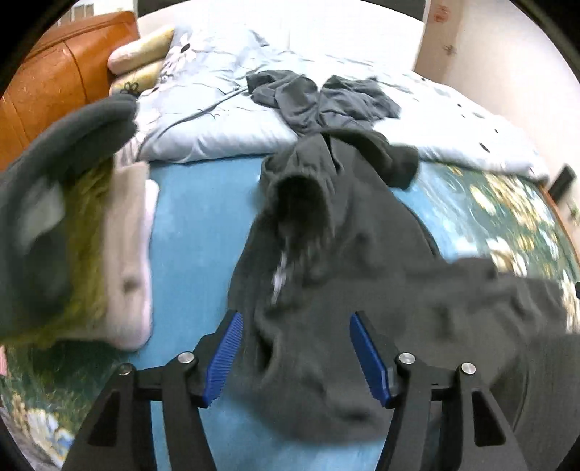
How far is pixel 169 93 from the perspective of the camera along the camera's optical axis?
1.286 feet

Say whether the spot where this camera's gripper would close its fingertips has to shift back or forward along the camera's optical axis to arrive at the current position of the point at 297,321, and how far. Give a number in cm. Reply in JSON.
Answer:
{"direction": "forward", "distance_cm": 7.5}

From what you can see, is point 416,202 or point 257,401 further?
point 416,202

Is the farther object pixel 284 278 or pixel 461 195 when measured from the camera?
pixel 461 195

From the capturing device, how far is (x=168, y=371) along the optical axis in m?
0.060

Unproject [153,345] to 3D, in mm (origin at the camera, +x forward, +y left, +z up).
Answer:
(205, 163, -107)

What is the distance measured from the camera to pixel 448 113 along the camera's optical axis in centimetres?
50.1

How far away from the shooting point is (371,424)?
15.4 cm

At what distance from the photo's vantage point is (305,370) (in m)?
0.183

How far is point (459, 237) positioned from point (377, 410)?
0.301 metres

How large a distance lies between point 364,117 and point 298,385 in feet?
1.477

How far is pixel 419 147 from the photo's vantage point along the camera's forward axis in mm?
383

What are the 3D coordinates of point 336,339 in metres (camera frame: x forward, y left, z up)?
(0.198, -0.041, -0.082)

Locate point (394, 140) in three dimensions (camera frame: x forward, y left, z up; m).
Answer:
(0.376, -0.207, 0.229)

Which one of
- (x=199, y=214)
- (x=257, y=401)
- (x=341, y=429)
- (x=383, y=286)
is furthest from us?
(x=199, y=214)

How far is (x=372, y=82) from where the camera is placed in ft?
1.294

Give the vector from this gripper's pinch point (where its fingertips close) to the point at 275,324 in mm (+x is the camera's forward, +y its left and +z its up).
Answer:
(72, 16, -32)

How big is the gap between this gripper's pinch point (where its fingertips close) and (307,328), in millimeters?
83

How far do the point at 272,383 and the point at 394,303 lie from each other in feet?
0.481

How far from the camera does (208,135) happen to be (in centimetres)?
33.8

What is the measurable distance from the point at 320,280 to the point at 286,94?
388 millimetres

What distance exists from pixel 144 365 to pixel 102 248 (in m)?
0.140

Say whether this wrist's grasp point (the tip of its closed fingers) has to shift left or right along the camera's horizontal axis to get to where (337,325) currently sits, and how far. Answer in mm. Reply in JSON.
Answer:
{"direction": "right", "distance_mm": 43}

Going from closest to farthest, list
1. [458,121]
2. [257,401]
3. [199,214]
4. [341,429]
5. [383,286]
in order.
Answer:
1. [341,429]
2. [257,401]
3. [383,286]
4. [199,214]
5. [458,121]

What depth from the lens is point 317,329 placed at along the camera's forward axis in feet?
0.665

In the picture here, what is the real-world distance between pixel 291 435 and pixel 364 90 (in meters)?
0.607
